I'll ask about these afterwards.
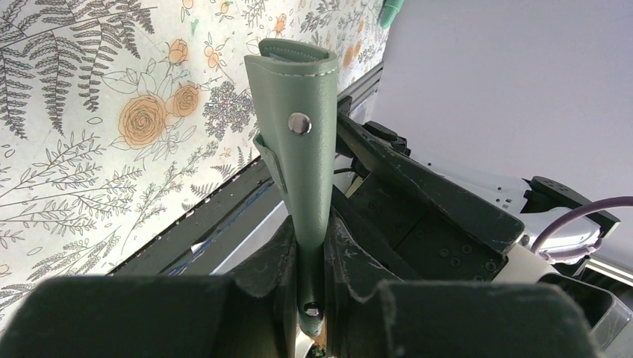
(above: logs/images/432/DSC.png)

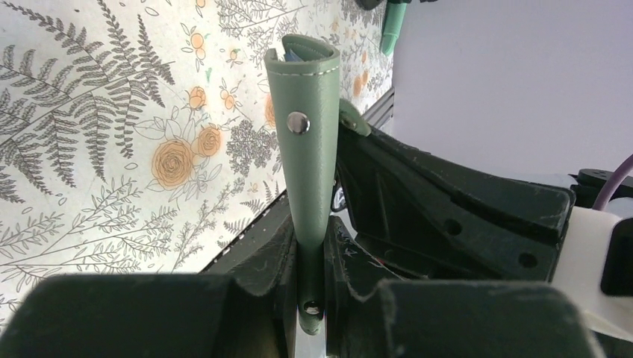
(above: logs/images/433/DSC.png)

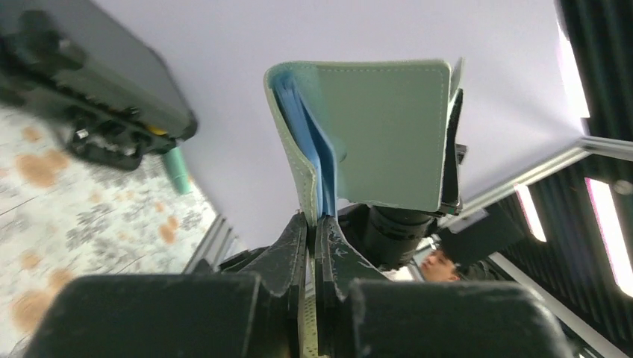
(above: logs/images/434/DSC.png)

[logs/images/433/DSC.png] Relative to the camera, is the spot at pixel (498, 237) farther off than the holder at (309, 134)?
Yes.
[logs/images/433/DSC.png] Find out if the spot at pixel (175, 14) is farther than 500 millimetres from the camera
No.
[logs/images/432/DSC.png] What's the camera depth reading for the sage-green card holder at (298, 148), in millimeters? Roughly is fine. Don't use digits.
Ninety-three millimetres.
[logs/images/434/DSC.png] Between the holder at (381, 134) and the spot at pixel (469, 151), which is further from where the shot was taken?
The spot at pixel (469, 151).
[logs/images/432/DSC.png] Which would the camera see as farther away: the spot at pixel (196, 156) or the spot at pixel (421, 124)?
The spot at pixel (421, 124).
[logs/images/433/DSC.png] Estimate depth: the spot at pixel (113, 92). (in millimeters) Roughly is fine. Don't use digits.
Two hundred two millimetres.
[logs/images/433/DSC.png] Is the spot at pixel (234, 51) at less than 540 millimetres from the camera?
Yes.
